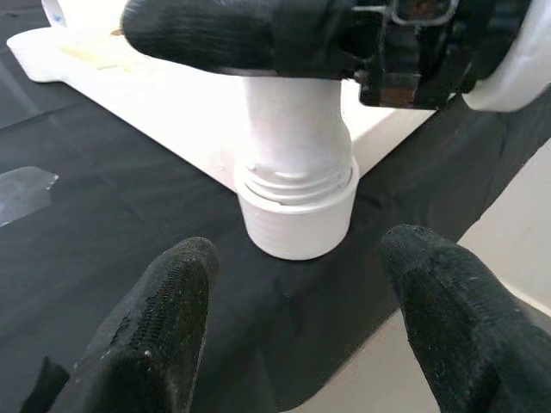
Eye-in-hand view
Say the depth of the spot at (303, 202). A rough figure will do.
146 mm
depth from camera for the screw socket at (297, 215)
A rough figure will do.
147 mm
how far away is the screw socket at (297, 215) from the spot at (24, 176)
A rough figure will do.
200 mm
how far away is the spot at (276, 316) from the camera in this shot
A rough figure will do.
163 mm
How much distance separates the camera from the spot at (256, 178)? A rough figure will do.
147 mm
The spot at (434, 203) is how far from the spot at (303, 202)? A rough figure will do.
125 mm
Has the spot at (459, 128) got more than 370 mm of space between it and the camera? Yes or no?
No
